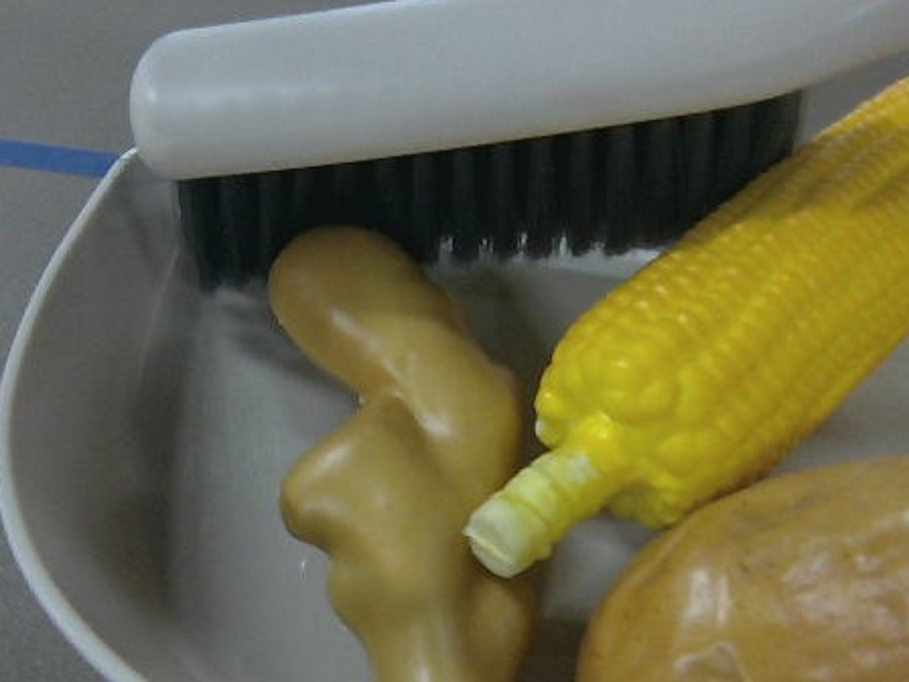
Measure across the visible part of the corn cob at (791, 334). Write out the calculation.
Real size ≈ 4.6 cm
Opposite edges: (702, 221), (841, 398)
Apparent size = sqrt((841 - 702)^2 + (398 - 221)^2) = 225 px
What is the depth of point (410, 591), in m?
0.17
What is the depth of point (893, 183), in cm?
19.6
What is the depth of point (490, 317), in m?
0.24
